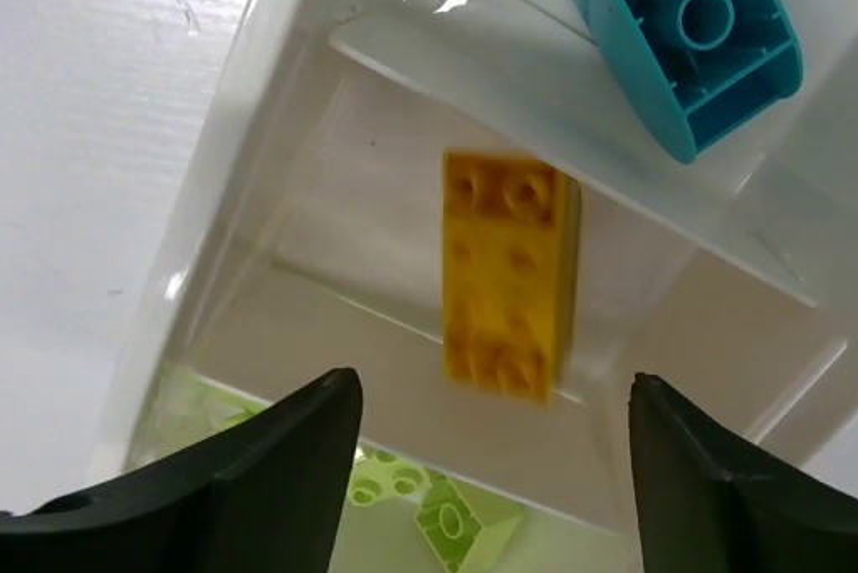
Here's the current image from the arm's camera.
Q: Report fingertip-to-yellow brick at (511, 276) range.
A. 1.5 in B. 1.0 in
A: A. 1.5 in
